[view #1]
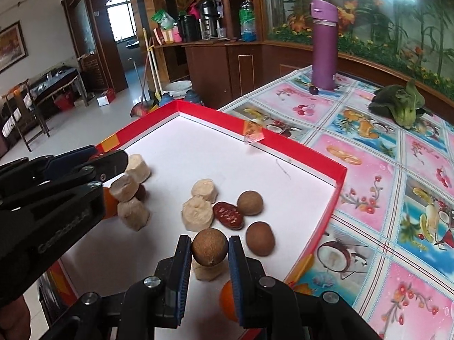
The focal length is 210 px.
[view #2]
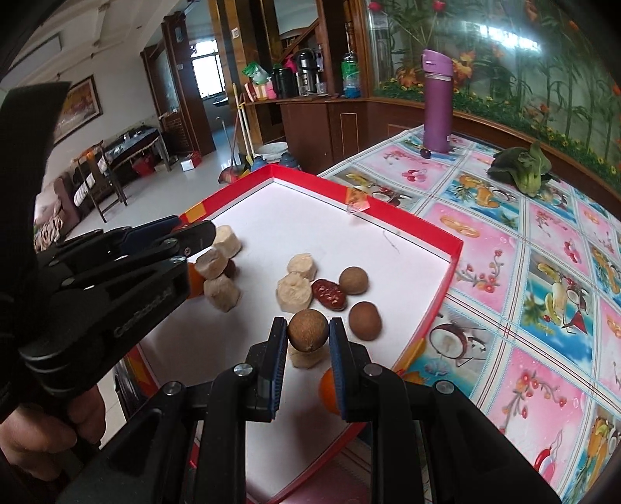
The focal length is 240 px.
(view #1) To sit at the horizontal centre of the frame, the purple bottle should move left.
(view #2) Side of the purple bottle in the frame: right.
